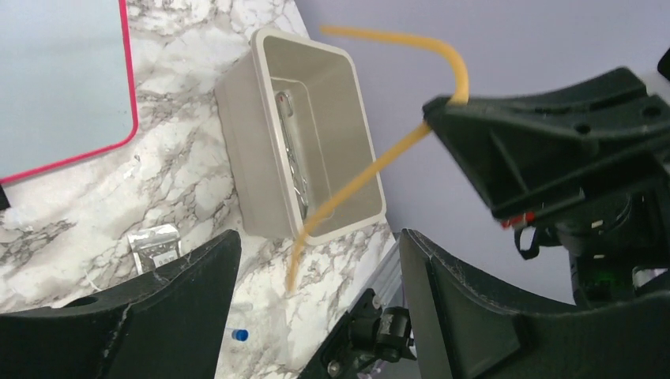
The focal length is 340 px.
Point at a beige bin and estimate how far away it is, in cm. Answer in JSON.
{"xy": [291, 112], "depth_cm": 64.7}
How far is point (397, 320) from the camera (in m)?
0.602
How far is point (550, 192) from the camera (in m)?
0.199
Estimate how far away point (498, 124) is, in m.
0.182
